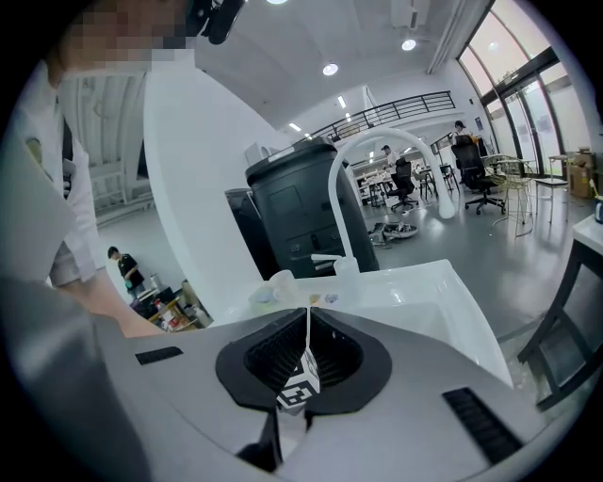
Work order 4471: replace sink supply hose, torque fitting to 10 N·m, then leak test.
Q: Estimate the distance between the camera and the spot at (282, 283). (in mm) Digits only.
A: 425
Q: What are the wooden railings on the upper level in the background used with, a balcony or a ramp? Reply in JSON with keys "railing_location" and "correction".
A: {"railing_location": "upper-level balcony", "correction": "The railing is black and looks like metal, not wood."}
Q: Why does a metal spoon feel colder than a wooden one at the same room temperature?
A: Metal conducts heat away from your hand faster than wood does.
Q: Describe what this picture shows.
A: A fisheye view over a gripper shows a white sink and a dark bin in a bright workspace, with people, desks and chairs in the background.
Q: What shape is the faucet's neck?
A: It's a tall curved arch that bends over and points back down.
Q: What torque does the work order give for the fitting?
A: 10 N·m
